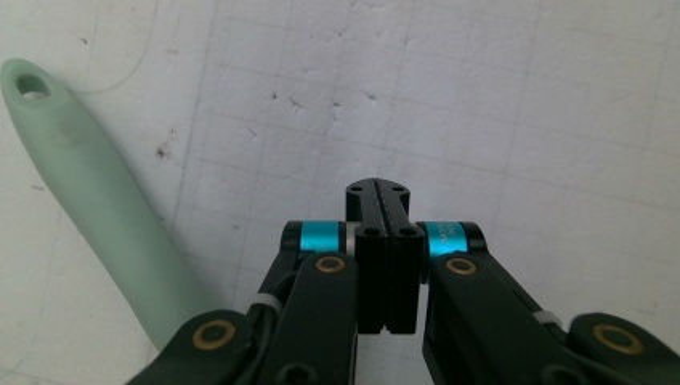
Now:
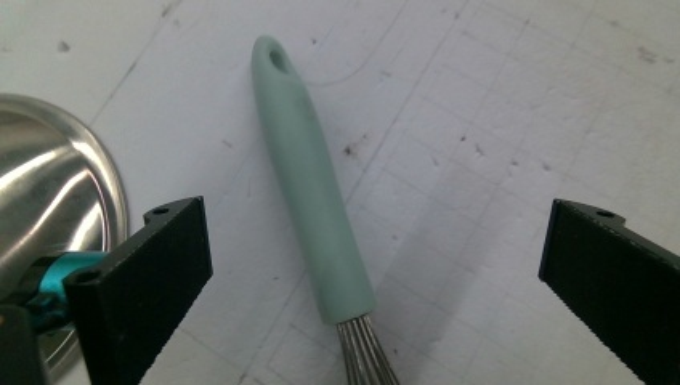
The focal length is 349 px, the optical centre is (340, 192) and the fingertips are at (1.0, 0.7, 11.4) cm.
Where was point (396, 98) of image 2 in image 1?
[192, 76]
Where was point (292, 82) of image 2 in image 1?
[53, 106]
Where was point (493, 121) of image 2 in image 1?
[300, 64]
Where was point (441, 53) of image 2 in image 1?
[224, 5]
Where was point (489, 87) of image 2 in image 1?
[286, 26]
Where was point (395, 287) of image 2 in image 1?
[252, 277]
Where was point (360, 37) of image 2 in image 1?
[131, 18]
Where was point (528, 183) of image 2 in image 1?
[356, 121]
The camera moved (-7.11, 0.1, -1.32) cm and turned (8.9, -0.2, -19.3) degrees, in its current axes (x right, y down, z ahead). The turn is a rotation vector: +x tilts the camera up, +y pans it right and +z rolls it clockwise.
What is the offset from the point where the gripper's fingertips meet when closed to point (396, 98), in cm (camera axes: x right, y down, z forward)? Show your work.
Same point in image 1: (192, 76)
Lens distortion: small
Corrected for the turn = (192, 76) rotated by (-8.9, 0.2, 19.3) degrees = (236, 93)
Parallax in x = 236 - 396 = -160 px
Pixels from centre = 236 - 340 = -104 px
Depth = (focal length * move right - pixels from centre * move ahead) / parallax = (349 * (-7.11) - (-104) * (-1.32)) / (-160) = (-2481.39 - 137.28) / (-160) = -2618.67 / (-160) = 16.4 cm
Right of the camera = (x - centre x) * depth / focal length = (396 - 340) * 16.4 / 349 = 2.6 cm
Down from the camera = (y - centre y) * depth / focal length = (98 - 192) * 16.4 / 349 = -4.4 cm
From the fingertips = (right, down, depth) - fingertips = (2.6, -4.4, 16.4) - (1.0, 0.7, 11.4) = (1.6, -5.1, 5.0) cm
Between the fingers? no
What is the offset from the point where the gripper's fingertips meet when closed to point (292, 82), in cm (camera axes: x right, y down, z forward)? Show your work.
Same point in image 1: (53, 106)
Lens distortion: small
Corrected for the turn = (53, 106) rotated by (-8.9, 0.2, 19.3) degrees = (101, 76)
Parallax in x = 101 - 292 = -191 px
Pixels from centre = 101 - 340 = -239 px
Depth = (focal length * move right - pixels from centre * move ahead) / parallax = (349 * (-7.11) - (-239) * (-1.32)) / (-191) = (-2481.39 - 315.48) / (-191) = -2796.87 / (-191) = 14.6 cm
Right of the camera = (x - centre x) * depth / focal length = (292 - 340) * 14.6 / 349 = -2.0 cm
Down from the camera = (y - centre y) * depth / focal length = (82 - 192) * 14.6 / 349 = -4.6 cm
From the fingertips = (right, down, depth) - fingertips = (-2.0, -4.6, 14.6) - (1.0, 0.7, 11.4) = (-3.0, -5.3, 3.2) cm
Between the fingers? no
